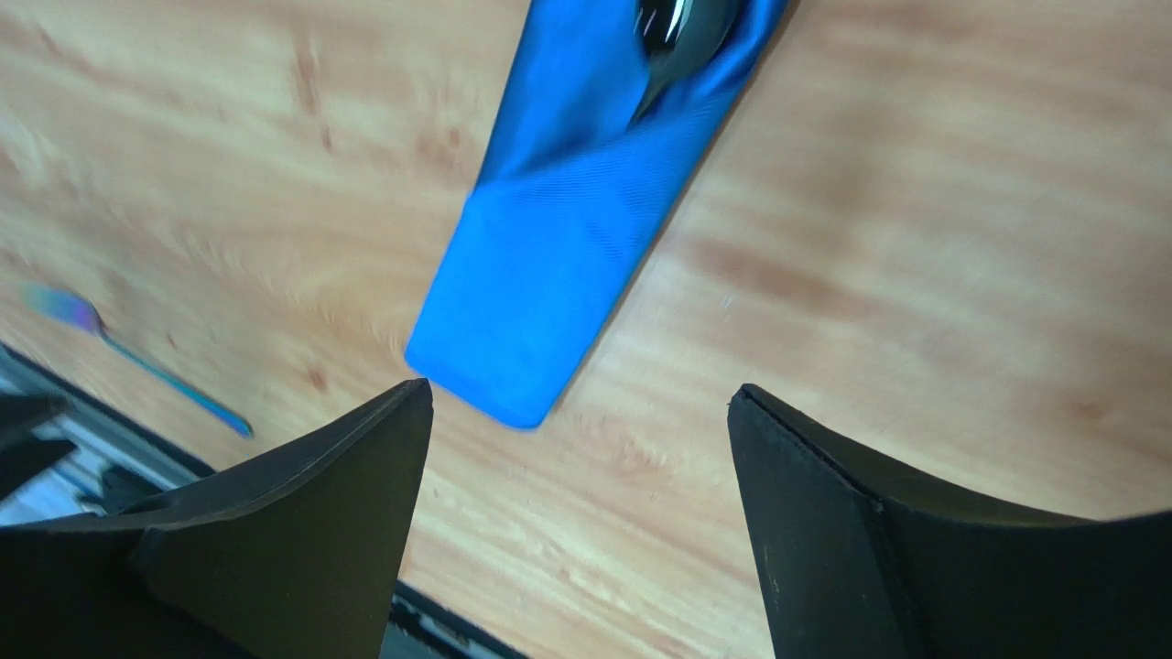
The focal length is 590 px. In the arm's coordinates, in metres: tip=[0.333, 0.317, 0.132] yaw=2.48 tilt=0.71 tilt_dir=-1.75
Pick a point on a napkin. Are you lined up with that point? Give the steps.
Napkin: at (583, 175)
Going straight down, the gripper lands at: (681, 298)
Gap right in the picture ≈ -0.036 m
Gap up in the picture ≈ 0.053 m
Picture right, in the arm's axes = (cos(yaw), sin(yaw)) = (cos(2.48), sin(2.48)) = (-0.789, 0.614)
Picture up, in the arm's axes = (-sin(yaw), cos(yaw)) = (-0.614, -0.789)
Move = gap right × picture right + gap up × picture up = -0.036 × (-0.789, 0.614) + 0.053 × (-0.614, -0.789) = (-0.004, -0.064) m
Target = tip + move = (0.333, 0.317) + (-0.004, -0.064) = (0.329, 0.253) m
Distance to move = √((-0.004)² + (-0.064)²) = 0.064 m
Lined up (within 0.02 m)? 0.064 ≥ 0.02, so no
